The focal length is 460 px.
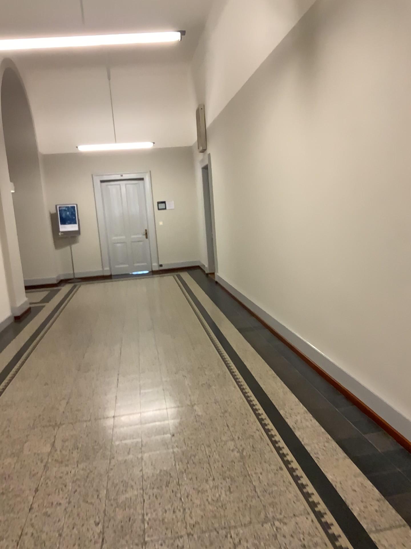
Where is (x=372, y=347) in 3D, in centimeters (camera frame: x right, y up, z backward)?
(113, -53, -309)

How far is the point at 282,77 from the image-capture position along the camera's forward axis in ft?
14.3

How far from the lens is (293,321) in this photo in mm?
4699

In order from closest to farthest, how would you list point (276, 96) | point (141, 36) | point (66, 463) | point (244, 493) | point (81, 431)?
point (244, 493) < point (66, 463) < point (81, 431) < point (141, 36) < point (276, 96)

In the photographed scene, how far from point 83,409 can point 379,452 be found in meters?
2.19

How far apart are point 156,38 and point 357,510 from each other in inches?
137

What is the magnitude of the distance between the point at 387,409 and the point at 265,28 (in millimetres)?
3733

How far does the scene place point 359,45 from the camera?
114 inches

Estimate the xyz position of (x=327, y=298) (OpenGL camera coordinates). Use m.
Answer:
(1.01, -0.24, -3.77)

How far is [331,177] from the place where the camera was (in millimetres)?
3477

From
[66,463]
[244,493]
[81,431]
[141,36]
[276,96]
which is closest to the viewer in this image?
[244,493]

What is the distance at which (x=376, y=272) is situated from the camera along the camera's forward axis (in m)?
2.96

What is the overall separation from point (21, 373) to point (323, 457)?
3124 millimetres

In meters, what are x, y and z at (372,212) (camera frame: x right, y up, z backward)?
(1.07, 0.36, -2.93)

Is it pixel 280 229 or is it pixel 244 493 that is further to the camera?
pixel 280 229

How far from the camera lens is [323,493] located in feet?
7.81

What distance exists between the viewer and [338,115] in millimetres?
3258

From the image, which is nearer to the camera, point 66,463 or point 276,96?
point 66,463

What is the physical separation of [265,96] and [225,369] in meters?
2.88

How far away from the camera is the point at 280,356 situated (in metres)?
4.60

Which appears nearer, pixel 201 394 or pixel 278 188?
pixel 201 394

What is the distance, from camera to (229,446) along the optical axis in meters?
2.92

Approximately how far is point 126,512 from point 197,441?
2.47 feet
